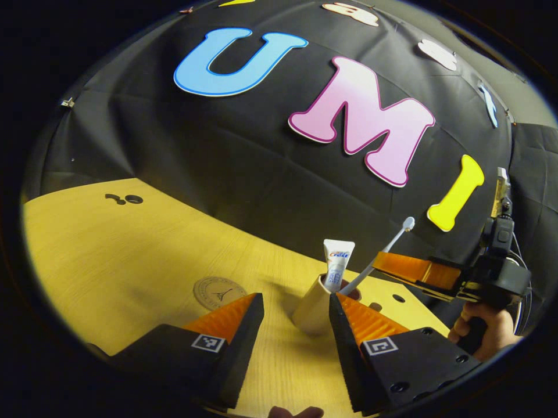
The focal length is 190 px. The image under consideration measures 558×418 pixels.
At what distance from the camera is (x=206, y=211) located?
514 mm

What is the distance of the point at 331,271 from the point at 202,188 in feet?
1.321

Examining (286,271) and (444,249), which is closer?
(286,271)

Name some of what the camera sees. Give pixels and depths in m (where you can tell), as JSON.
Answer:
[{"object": "single beige cup", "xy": [314, 303], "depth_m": 0.229}, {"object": "light wooden desktop", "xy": [121, 255]}, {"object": "toothbrush", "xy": [395, 241]}]

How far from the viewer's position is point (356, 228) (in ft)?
1.585

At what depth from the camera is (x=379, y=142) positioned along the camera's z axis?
381 mm

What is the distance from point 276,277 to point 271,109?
423mm

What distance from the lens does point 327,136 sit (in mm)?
384

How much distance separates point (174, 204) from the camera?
47.5 cm

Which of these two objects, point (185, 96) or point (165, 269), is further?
point (185, 96)

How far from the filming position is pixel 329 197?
451 millimetres

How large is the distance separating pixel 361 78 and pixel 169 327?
58.0 centimetres

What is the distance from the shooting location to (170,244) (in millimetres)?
314

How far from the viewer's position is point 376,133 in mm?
373

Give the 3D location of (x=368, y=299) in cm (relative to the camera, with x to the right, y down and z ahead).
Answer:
(22.8, 27.2, 39.4)

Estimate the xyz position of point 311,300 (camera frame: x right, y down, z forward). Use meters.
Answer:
(0.043, 0.150, 0.235)

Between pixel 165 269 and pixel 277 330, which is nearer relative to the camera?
pixel 277 330

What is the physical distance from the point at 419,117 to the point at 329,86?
0.898 ft
